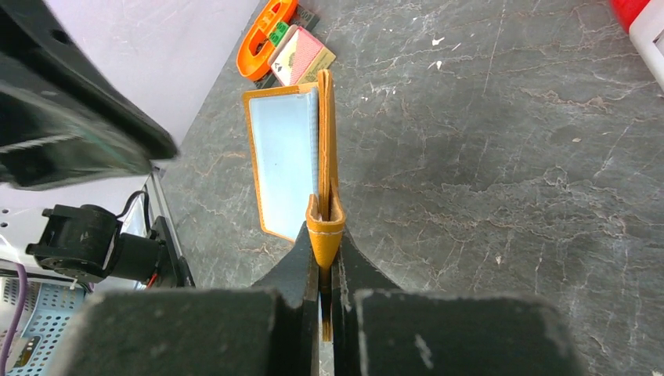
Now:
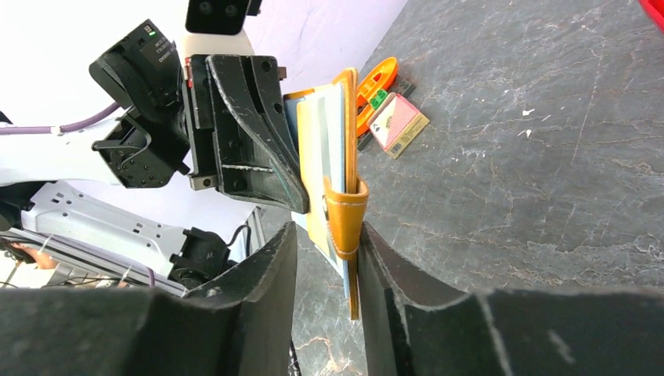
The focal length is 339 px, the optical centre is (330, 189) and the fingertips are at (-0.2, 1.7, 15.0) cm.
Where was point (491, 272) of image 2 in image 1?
[406, 219]
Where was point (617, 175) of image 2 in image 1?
[527, 105]
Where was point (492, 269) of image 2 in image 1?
[407, 217]
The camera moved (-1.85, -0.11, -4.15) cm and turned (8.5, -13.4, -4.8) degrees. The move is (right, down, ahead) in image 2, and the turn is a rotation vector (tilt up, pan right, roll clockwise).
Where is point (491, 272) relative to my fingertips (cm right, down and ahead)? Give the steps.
Same point in image 1: (406, 219)
Lens distortion: small
With the camera's turn undone = (406, 219) rotated by (-8.5, 13.4, 4.8) degrees = (494, 286)
Disparity in y = 286 − 272 = 14 px
Pixels from centre = 286 − 189 = 97 px
Depth = (focal length × move down − pixels from centre × move ahead) ÷ disparity = (339 × (-0.11) − 97 × (-4.15)) ÷ 14 = (-37.29 − (-402.55)) ÷ 14 = 365.26 ÷ 14 = 26.1 cm
Right of the camera = (x − centre x) × depth ÷ focal length = (491 − 330) × 26.1 ÷ 339 = 12.4 cm
Down from the camera = (y − centre y) × depth ÷ focal length = (272 − 189) × 26.1 ÷ 339 = 6.4 cm
From the fingertips = (right, down, depth) − fingertips = (12.4, 6.4, 26.1) − (-0.2, 1.7, 15.0) = (12.6, 4.7, 11.1) cm
Would the fingertips close on that exact spot? no
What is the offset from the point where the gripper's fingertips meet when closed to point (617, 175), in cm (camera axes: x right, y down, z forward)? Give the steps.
Same point in image 1: (527, 105)
Lens distortion: small
With the camera's turn undone = (527, 105) rotated by (-8.5, 13.4, 4.8) degrees = (651, 169)
Disparity in x = 651 − 617 = 34 px
Pixels from centre = 651 − 330 = 321 px
Depth = (focal length × move right − pixels from centre × move ahead) ÷ disparity = (339 × (-1.85) − 321 × (-4.15)) ÷ 34 = (-627.15 − (-1332.15)) ÷ 34 = 705 ÷ 34 = 20.7 cm
Right of the camera ≈ 17.7 cm
Down from the camera ≈ -0.9 cm
From the fingertips = (right, down, depth) − fingertips = (17.7, -0.9, 20.7) − (-0.2, 1.7, 15.0) = (17.9, -2.6, 5.7) cm
Would the fingertips close on that exact spot? no
